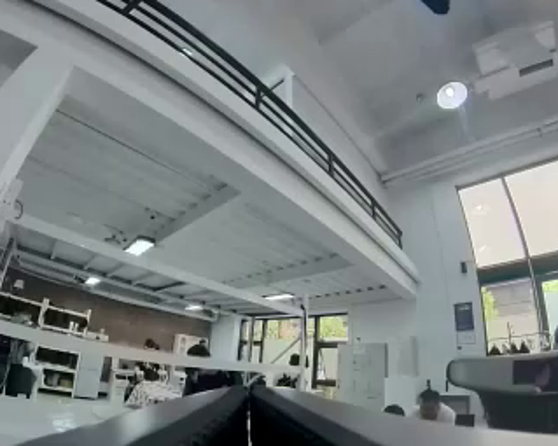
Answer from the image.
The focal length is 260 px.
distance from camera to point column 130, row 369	5.00 m
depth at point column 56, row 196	2.38 m
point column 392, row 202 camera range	5.54 m
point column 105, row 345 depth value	0.88 m
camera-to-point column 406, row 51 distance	3.98 m
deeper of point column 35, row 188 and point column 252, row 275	point column 252, row 275
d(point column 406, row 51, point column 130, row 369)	8.51 m
